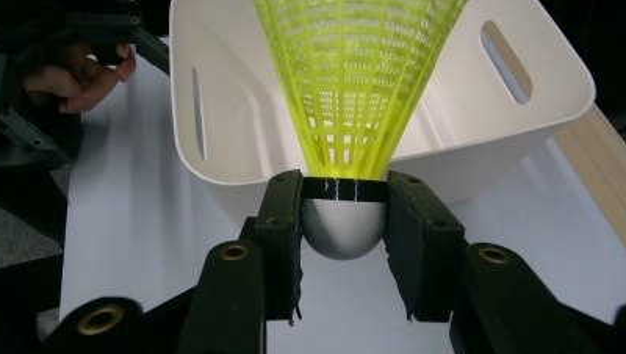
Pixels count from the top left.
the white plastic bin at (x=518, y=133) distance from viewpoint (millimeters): 197
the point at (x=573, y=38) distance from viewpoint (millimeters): 1136
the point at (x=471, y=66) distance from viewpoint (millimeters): 321
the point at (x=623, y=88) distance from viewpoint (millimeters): 1145
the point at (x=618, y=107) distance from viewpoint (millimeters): 1190
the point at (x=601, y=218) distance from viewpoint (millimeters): 330
